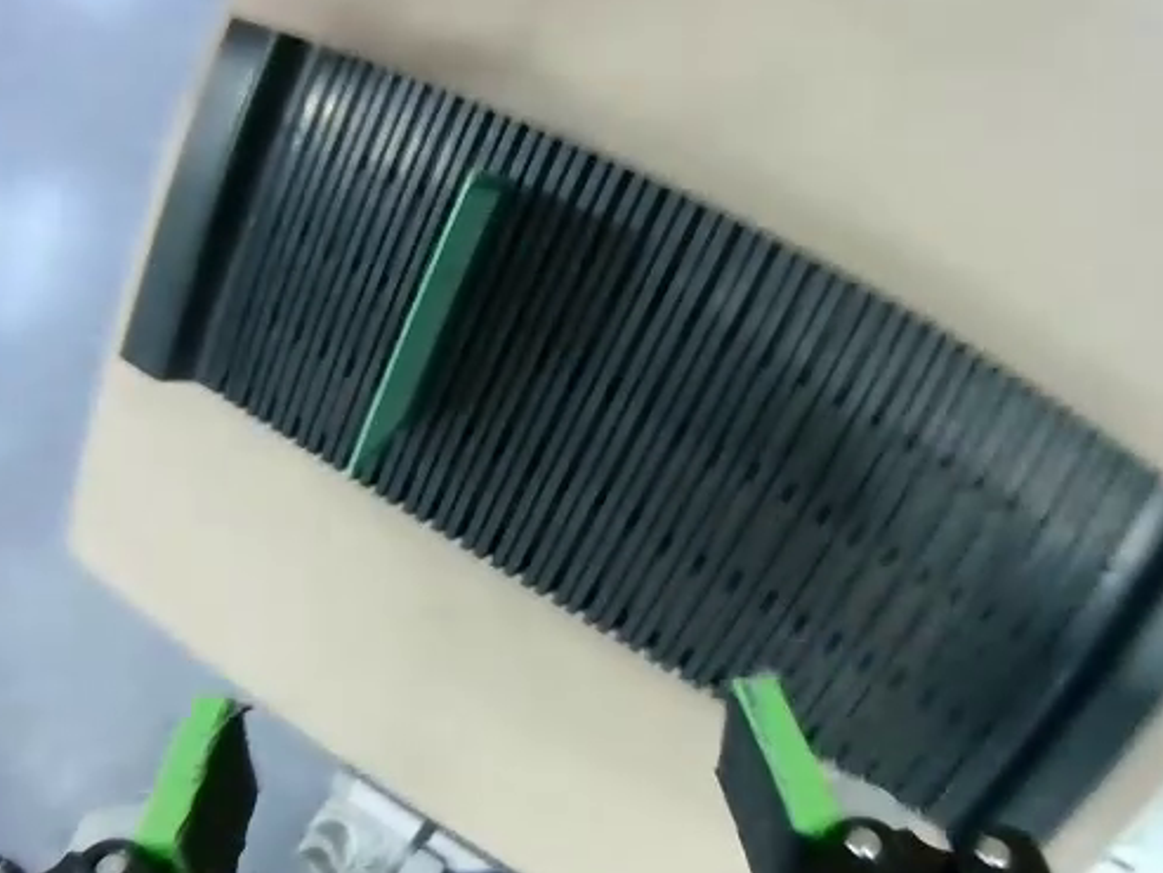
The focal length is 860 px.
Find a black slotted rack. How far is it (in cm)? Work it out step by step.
Pixel: (690, 430)
Opposite edges: (540, 591), (747, 226)
Apparent size = √((747 - 540)² + (591 - 226)²) = 420 px
True size ≈ 17.4 cm
Distance = focal length · true size / apparent size = 860 · 17.4 / 420 = 35.6 cm
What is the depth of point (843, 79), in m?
0.30
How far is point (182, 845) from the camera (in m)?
0.10
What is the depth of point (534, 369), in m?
0.35
